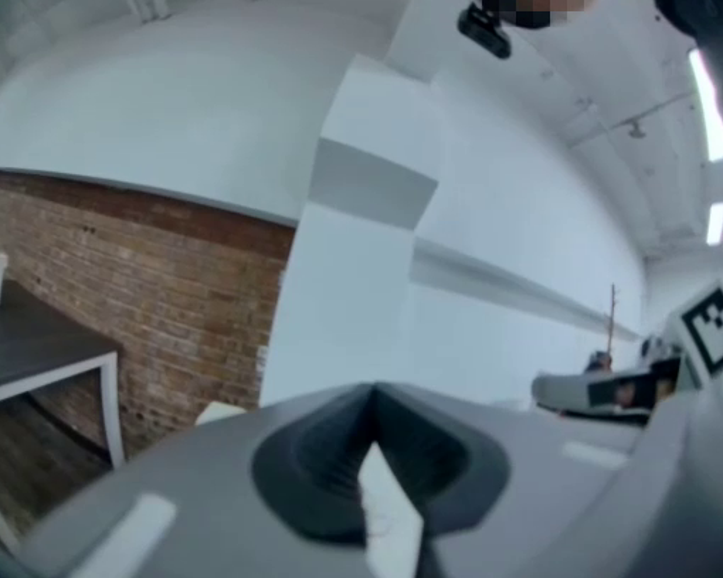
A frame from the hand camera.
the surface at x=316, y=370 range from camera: 64.3cm.
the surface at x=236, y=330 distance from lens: 75.7cm.
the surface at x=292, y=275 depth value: 64.2cm.
